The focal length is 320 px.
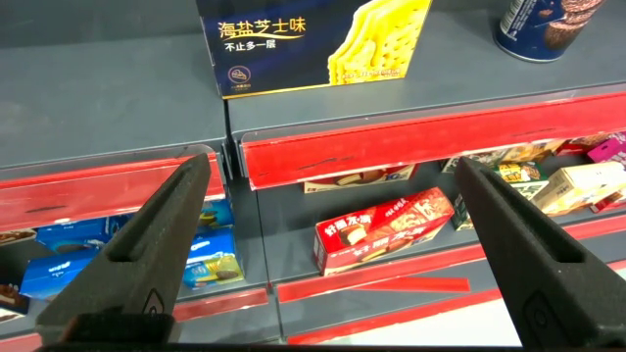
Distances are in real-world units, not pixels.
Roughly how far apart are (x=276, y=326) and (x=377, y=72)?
0.647 metres

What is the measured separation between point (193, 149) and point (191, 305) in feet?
1.303

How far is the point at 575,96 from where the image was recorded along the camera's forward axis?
25.7 centimetres

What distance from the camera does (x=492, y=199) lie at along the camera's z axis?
0.312 ft

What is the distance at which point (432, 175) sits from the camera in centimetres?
65.5

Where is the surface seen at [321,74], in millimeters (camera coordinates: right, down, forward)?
(6, -74, 232)

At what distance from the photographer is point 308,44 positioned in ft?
0.689

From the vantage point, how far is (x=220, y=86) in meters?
0.224

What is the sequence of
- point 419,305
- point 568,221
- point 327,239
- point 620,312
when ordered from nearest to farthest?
1. point 620,312
2. point 327,239
3. point 568,221
4. point 419,305

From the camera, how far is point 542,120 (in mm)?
260

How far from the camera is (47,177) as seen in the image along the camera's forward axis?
7.89 inches

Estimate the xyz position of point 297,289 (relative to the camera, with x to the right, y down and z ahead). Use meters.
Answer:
(-0.027, 0.194, 0.546)

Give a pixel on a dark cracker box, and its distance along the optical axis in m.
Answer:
(313, 43), 0.210 m

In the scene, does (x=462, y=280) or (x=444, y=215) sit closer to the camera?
(x=444, y=215)

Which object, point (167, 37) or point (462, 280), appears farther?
point (462, 280)

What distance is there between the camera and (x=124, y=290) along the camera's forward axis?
0.065 meters

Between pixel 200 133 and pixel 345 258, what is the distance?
0.347 meters

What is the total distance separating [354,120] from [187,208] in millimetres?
157
